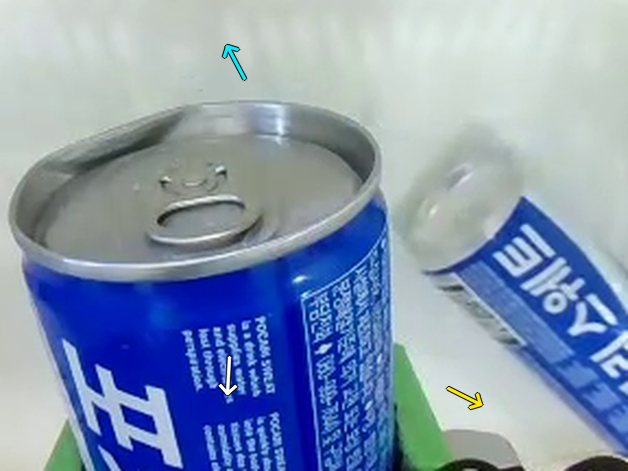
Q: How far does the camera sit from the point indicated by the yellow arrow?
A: ~32.4 cm
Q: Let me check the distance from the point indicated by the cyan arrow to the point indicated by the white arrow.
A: ~19.0 cm
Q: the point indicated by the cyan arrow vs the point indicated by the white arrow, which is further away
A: the point indicated by the cyan arrow
